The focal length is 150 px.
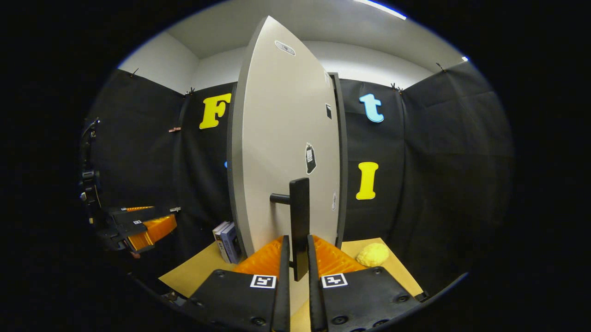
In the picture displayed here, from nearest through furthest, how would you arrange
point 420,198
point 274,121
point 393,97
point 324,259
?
point 324,259 < point 274,121 < point 420,198 < point 393,97

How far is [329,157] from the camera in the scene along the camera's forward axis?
0.299m

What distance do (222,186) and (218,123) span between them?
17.74 inches

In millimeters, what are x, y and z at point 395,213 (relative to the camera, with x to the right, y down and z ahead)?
(753, 380, 890)

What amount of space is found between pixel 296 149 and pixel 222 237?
58.2cm

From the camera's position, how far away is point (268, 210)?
5.06 inches

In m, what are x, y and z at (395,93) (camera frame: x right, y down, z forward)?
(0.748, -0.654, 0.795)

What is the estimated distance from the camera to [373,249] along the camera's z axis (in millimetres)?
532

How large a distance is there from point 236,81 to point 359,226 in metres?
1.485

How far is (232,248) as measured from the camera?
534 millimetres

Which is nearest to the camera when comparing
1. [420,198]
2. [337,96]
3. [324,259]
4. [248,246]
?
[324,259]

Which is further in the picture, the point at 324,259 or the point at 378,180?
the point at 378,180

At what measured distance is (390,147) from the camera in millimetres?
843

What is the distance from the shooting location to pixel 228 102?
0.785 m

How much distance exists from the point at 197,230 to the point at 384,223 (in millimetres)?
1371

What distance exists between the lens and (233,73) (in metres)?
0.832

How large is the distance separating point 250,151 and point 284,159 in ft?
0.157

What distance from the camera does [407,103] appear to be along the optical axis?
732mm

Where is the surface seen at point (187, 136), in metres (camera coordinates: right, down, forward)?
(-0.733, -0.254, 0.772)

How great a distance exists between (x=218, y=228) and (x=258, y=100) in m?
0.661

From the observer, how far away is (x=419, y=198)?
68.2 cm

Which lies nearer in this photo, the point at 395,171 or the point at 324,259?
the point at 324,259

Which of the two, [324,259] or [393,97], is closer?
[324,259]
